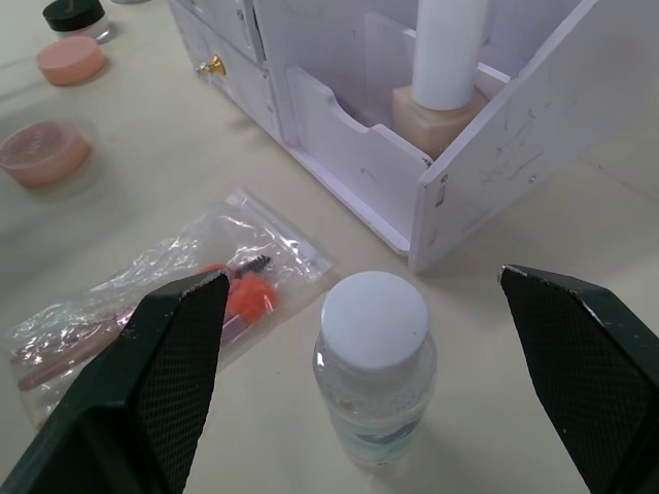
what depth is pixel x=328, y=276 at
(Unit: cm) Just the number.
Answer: 20.4
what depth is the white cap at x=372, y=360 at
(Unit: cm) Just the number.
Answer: 8.1
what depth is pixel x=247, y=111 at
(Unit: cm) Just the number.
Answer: 28.3
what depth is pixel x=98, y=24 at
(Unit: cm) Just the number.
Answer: 39.2
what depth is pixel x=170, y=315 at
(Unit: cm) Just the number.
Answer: 6.8
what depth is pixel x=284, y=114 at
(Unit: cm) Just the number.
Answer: 23.1
